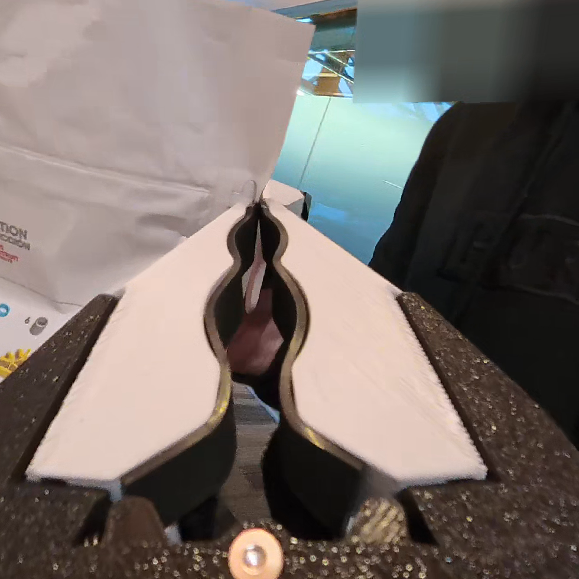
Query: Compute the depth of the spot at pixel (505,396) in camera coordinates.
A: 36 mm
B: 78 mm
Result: B
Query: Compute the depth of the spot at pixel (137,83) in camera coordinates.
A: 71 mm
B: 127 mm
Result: B
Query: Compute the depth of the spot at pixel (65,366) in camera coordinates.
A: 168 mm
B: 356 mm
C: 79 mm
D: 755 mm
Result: C
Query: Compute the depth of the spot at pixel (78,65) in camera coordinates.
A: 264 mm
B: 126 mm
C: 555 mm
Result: B
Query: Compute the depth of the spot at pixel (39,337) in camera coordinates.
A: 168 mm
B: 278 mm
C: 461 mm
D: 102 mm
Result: A
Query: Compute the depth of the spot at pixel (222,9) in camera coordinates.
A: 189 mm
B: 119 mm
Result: B
